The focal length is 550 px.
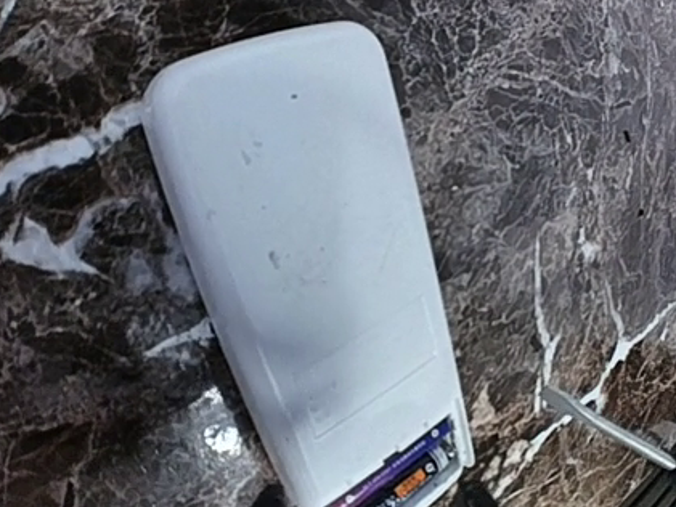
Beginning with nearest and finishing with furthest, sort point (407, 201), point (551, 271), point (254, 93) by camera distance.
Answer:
point (254, 93)
point (407, 201)
point (551, 271)

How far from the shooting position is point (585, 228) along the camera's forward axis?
20.2cm

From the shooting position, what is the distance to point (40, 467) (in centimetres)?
10.0

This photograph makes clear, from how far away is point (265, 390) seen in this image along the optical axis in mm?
109

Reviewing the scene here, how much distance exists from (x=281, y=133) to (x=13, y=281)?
0.060 metres

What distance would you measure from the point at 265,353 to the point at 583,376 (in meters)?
0.166

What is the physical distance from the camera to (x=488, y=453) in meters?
0.185

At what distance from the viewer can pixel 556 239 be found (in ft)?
0.625

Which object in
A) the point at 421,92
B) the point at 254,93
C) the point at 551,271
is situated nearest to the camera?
the point at 254,93

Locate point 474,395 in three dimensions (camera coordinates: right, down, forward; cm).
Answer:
(4.5, 4.7, 17.5)

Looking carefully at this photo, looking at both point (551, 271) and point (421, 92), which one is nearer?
point (421, 92)

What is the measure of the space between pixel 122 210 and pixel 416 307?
6.9 centimetres

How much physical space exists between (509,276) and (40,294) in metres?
0.139

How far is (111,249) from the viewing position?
104 mm

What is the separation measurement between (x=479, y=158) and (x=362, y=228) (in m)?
0.063

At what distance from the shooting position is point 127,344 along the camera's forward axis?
0.108 m

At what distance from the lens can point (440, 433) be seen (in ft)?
0.481

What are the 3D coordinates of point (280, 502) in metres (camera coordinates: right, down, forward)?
(-0.010, 0.042, 0.087)

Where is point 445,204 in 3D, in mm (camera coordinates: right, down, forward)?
(31, -14, 155)

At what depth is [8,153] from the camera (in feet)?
0.294

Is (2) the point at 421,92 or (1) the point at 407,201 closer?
(1) the point at 407,201

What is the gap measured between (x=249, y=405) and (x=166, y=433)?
0.021m

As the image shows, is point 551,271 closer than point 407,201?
No
